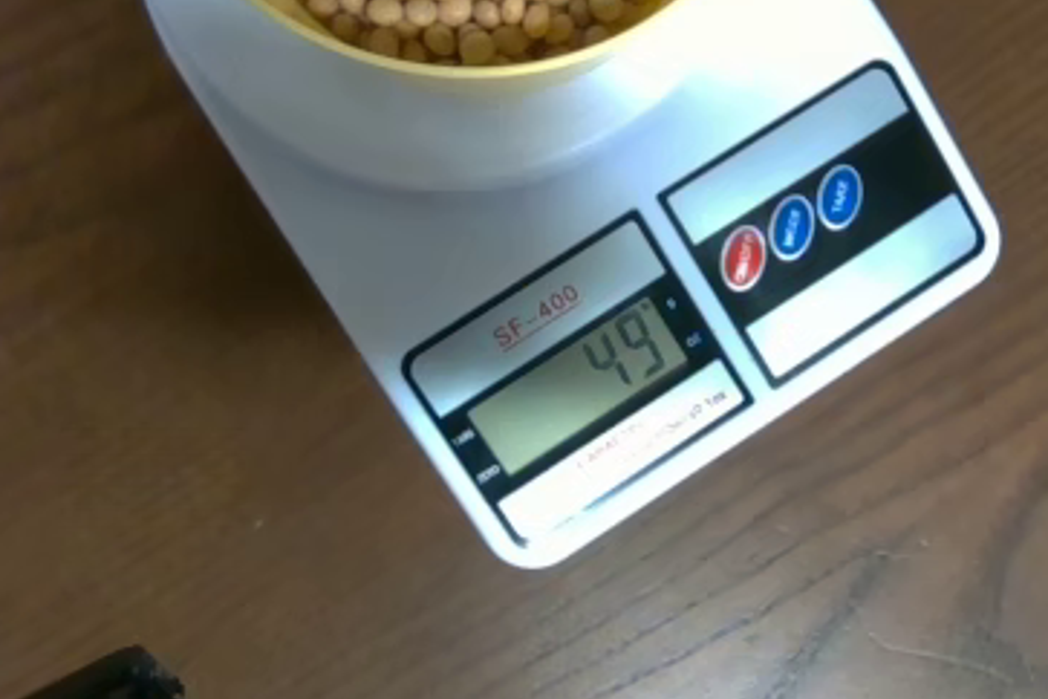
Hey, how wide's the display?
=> 1.8 cm.
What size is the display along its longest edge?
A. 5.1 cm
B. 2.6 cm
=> A. 5.1 cm
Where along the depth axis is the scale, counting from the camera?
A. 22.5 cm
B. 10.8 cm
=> A. 22.5 cm
